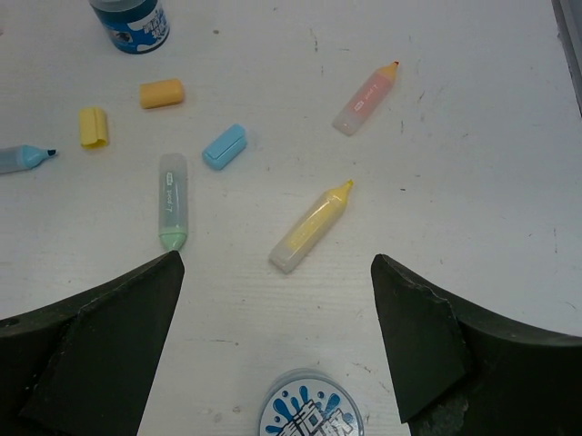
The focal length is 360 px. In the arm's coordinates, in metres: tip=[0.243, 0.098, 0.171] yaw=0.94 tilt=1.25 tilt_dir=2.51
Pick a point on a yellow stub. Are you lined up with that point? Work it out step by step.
Yellow stub: at (92, 117)
Spot straight below the gripper: (286, 310)
Error right in the image ≈ -0.185 m
Error up in the image ≈ 0.176 m
Image right, in the arm's axes = (cos(yaw), sin(yaw)) = (cos(0.94), sin(0.94)) = (0.590, 0.808)
Image up, in the arm's axes = (-sin(yaw), cos(yaw)) = (-0.808, 0.590)
Move = error right × image right + error up × image up = -0.185 × (0.590, 0.808) + 0.176 × (-0.808, 0.590) = (-0.251, -0.046) m
Goal = tip + move = (0.243, 0.098) + (-0.251, -0.046) = (-0.008, 0.052) m
Length of the move = √((-0.251)² + (-0.046)²) = 0.255 m
Lined up (within 0.02 m)? 0.255 ≥ 0.02, so no
